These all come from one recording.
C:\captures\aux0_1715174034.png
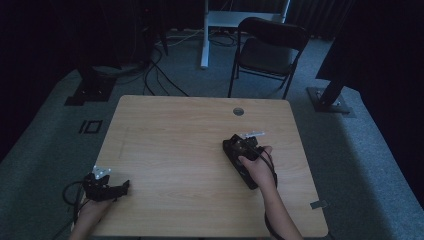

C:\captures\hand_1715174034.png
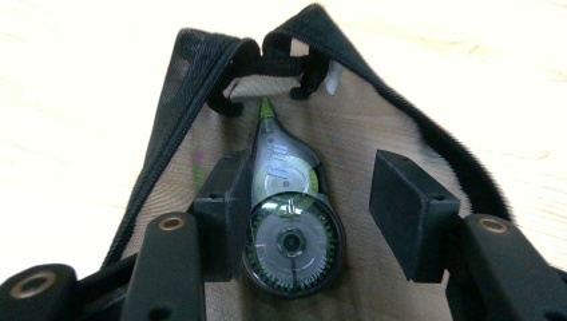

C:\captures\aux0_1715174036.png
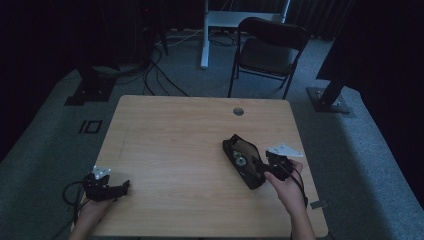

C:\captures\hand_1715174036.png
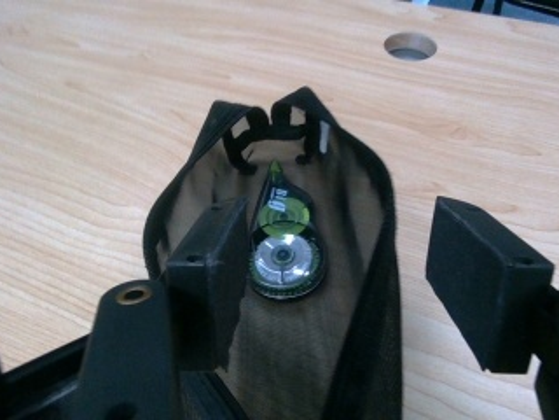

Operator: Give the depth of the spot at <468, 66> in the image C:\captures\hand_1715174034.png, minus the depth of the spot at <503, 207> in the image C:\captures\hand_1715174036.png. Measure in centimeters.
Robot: -5 cm.
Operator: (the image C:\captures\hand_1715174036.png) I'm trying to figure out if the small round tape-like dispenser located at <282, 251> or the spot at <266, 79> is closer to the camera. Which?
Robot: The small round tape-like dispenser located at <282, 251>.
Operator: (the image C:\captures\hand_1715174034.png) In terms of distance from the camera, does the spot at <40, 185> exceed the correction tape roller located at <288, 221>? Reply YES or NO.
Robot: YES.
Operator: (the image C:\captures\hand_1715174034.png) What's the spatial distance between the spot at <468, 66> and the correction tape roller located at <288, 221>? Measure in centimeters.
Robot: 16 cm.
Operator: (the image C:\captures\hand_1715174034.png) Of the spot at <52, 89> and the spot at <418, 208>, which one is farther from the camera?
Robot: The spot at <52, 89>.
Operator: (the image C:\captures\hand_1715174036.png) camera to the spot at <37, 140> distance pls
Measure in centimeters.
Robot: 32 cm.
